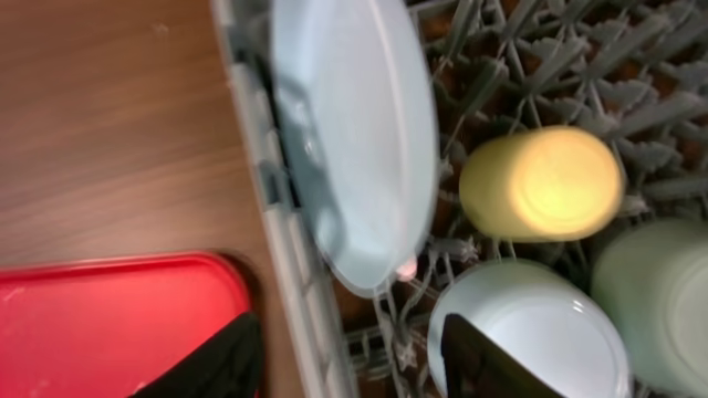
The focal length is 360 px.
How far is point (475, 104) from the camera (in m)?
0.288
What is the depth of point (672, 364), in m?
0.198
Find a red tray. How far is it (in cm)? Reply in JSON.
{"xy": [104, 320], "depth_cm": 31.4}
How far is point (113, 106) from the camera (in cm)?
34.0
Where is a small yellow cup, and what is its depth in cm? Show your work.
Location: (542, 184)
Opposite edges: (530, 131), (551, 240)
Span in the image = sqrt((551 - 530)^2 + (240 - 131)^2) = 111 px
Real span: about 5.8 cm
Depth = focal length * real span / span in the image = 360 * 5.8 / 111 = 18.8 cm
